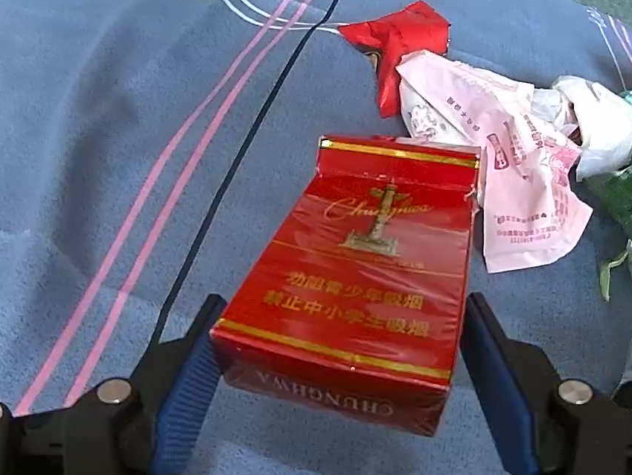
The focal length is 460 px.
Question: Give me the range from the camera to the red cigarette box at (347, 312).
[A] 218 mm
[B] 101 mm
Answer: B

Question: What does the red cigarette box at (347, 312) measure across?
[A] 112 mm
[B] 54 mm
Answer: B

